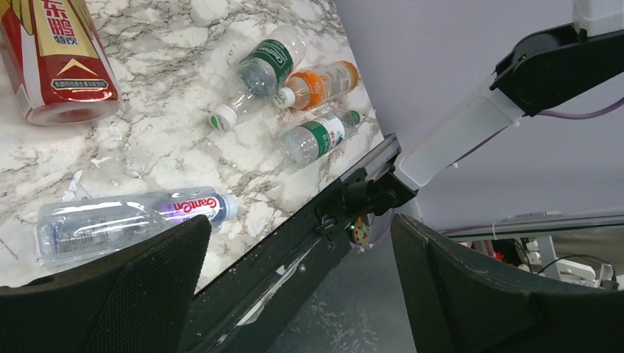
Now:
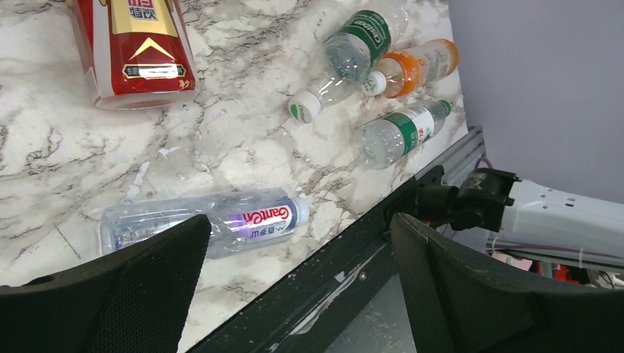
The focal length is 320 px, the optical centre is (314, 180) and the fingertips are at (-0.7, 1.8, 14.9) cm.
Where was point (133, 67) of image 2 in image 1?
[61, 81]
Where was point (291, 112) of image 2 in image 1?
[212, 123]
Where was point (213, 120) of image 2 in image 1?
[141, 133]
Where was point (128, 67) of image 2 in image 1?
[56, 81]
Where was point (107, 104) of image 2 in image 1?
[38, 116]
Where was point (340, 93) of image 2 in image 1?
[253, 105]
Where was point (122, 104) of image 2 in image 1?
[52, 115]
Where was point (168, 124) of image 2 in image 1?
[97, 138]
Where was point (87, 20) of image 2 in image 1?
[16, 46]
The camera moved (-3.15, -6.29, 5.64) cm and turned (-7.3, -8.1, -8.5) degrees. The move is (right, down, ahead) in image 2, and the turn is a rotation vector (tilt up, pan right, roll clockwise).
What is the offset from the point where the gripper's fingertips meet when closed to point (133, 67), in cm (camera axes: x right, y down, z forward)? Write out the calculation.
Match in image 1: (61, 81)
Lens distortion: small
Without the rotation = (61, 81) rotated by (7.3, 8.1, 8.5) degrees = (135, 14)
Shift in y = 14 − 67 = -53 px
Pixels from centre = 14 − 180 = -166 px
Depth = (focal length × move down − pixels from centre × move ahead) ÷ shift = (320 × (-6.29) − (-166) × 5.64) ÷ (-53) = (-2012.8 − (-936.24)) ÷ (-53) = -1076.56 ÷ (-53) = 20.3 cm
Right of the camera ≈ -11.7 cm
Down from the camera ≈ -7.3 cm
From the fingertips = (right, down, depth) − fingertips = (-11.7, -7.3, 20.3) − (-0.7, 1.8, 14.9) = (-11.0, -9.1, 5.4) cm
Between the fingers? no
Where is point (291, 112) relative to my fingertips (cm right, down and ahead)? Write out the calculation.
Match in image 1: (212, 123)
Lens distortion: small
Without the rotation = (212, 123) rotated by (7.3, 8.1, 8.5) degrees = (270, 71)
Shift in y = 71 − 112 = -41 px
Pixels from centre = 71 − 180 = -109 px
Depth = (focal length × move down − pixels from centre × move ahead) ÷ shift = (320 × (-6.29) − (-109) × 5.64) ÷ (-41) = (-2012.8 − (-614.76)) ÷ (-41) = -1398.04 ÷ (-41) = 34.1 cm
Right of the camera = (x − centre x) × depth ÷ focal length = (291 − 314) × 34.1 ÷ 320 = -2.5 cm
Down from the camera = (y − centre y) × depth ÷ focal length = (112 − 180) × 34.1 ÷ 320 = -7.2 cm
From the fingertips = (right, down, depth) − fingertips = (-2.5, -7.2, 34.1) − (-0.7, 1.8, 14.9) = (-1.8, -9.0, 19.2) cm
Between the fingers? no
